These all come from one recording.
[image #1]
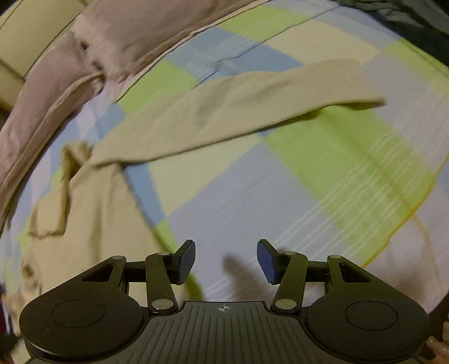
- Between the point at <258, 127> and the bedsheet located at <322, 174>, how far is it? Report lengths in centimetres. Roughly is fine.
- Roughly 9 cm
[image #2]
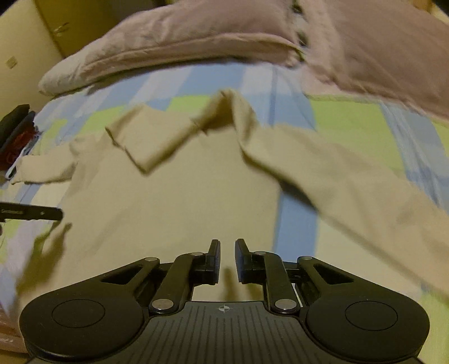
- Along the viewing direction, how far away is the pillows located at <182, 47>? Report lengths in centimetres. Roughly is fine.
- Roughly 43 cm
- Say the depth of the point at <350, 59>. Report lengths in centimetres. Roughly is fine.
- Roughly 27 cm
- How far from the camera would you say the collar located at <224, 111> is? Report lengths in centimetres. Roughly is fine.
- Roughly 29 cm
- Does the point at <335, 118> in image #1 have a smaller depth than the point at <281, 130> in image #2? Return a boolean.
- True
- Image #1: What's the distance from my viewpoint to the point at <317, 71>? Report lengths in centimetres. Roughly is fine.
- Roughly 22 cm
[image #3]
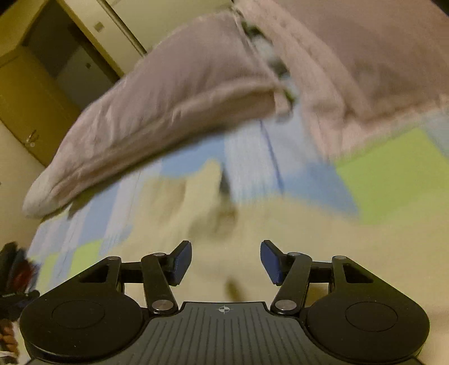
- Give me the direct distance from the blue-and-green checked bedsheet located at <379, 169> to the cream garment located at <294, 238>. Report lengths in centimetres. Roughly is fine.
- Roughly 12 cm
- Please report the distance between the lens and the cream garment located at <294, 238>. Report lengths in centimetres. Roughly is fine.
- Roughly 18 cm
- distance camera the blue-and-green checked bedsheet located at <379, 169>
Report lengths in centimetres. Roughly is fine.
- Roughly 16 cm
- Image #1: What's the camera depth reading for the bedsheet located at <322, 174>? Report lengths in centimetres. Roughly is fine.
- Roughly 19 cm
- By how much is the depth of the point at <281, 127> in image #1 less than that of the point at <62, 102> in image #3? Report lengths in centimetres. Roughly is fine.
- 149 cm
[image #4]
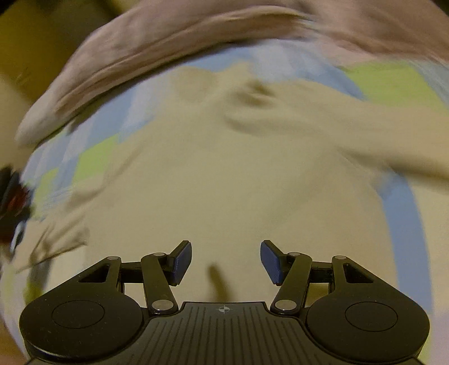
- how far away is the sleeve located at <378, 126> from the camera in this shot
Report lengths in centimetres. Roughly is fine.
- Roughly 17 cm
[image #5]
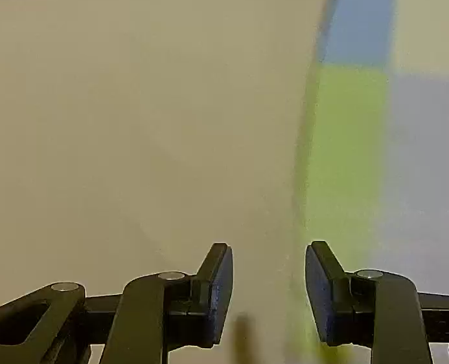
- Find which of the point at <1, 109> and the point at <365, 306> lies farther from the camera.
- The point at <1, 109>
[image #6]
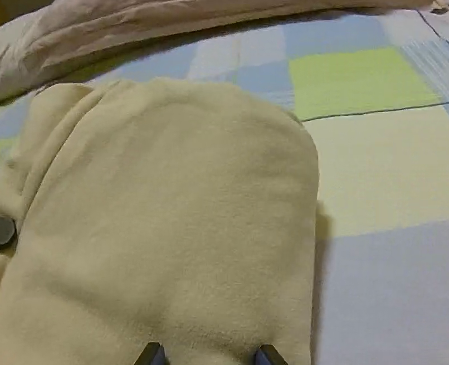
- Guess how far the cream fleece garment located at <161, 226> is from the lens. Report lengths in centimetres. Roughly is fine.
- Roughly 15 cm
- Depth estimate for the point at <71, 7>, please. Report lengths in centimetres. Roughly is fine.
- Roughly 67 cm
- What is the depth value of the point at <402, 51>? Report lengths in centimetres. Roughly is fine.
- Roughly 46 cm
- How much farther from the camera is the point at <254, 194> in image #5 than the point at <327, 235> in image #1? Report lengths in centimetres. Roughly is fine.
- 4 cm
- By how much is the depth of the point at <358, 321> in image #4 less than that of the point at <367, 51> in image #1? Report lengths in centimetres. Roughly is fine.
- 16 cm
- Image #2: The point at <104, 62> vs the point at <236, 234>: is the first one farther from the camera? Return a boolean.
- True
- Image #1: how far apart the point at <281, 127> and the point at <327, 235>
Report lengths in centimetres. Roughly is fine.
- Roughly 13 cm
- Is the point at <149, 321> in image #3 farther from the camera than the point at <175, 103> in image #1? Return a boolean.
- False
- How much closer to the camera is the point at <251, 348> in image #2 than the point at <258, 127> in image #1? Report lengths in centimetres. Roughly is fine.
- 19 cm
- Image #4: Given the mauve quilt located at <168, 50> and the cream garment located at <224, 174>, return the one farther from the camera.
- The mauve quilt
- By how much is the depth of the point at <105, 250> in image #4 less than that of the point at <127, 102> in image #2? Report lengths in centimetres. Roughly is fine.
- 20 cm
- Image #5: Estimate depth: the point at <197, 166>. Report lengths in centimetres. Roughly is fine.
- Roughly 23 cm
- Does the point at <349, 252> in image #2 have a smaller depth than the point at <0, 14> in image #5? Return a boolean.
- True
